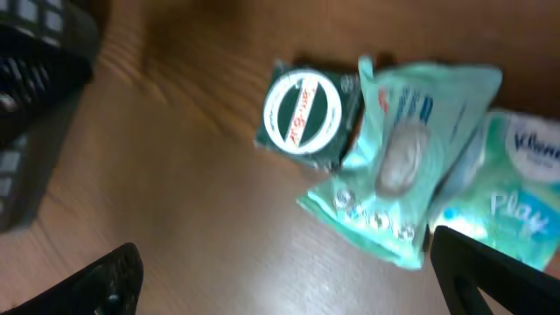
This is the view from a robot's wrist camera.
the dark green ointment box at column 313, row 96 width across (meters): 0.066
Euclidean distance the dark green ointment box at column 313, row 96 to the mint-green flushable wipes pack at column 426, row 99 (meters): 0.069
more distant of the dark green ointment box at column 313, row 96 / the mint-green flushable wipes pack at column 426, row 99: dark green ointment box
